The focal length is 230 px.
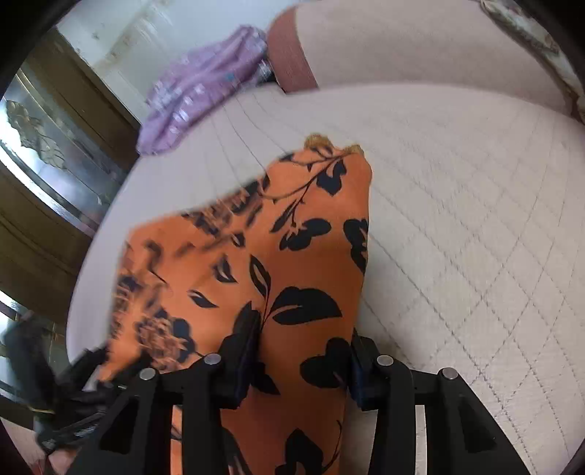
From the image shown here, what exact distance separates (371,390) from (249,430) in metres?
0.06

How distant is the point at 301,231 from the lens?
11.7cm

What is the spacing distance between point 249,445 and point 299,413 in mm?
33

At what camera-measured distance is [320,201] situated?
124 millimetres

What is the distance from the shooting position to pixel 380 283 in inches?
5.76

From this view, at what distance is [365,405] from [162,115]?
0.59 m

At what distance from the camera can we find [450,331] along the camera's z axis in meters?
0.11

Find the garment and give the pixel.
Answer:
[278,263]

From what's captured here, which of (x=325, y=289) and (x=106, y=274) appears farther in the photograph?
(x=106, y=274)

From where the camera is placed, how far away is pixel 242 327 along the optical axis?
0.321ft

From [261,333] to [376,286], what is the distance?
0.285ft

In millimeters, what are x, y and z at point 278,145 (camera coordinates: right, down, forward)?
(-21, -144, 272)

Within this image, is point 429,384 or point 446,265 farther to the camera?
point 446,265

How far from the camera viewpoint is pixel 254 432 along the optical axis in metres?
0.08

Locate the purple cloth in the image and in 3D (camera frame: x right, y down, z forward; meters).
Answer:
(204, 84), at (-0.188, -0.357, 0.343)

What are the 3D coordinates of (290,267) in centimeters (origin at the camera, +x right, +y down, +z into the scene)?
(-0.2, 0.6, 10.8)

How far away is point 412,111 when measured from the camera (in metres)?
0.23

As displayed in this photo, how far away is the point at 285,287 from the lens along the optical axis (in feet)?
0.34

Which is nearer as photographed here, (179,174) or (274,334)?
(274,334)
